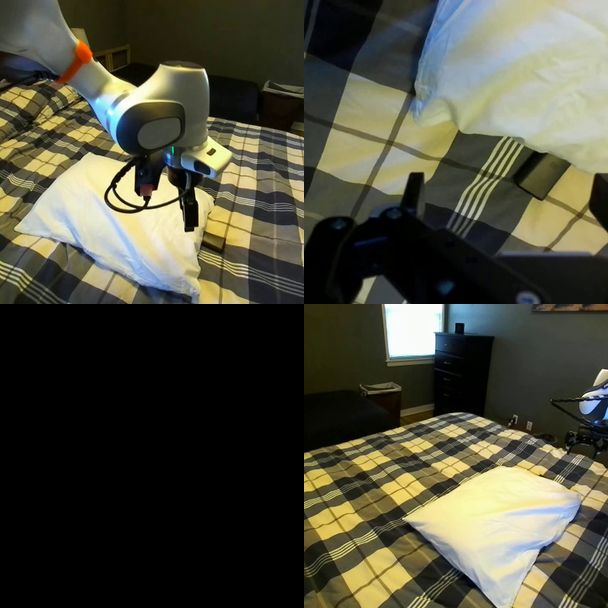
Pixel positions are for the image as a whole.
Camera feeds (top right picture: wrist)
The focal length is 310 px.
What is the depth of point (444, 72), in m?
0.318
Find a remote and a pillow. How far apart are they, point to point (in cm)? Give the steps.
Remote: at (543, 175), depth ≈ 44.0 cm
Pillow: at (580, 84), depth ≈ 31.4 cm
Offset in the image plane ≈ 10.2 cm
Depth offset = 44.0 − 31.4 = 12.6 cm
Straight-line distance = √(offset in the image plane² + depth offset²) = √(10.2² + 12.6²) = 16.2 cm
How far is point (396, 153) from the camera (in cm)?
43.2
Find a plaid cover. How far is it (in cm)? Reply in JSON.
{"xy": [357, 135], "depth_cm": 41.7}
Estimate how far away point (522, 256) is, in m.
0.097
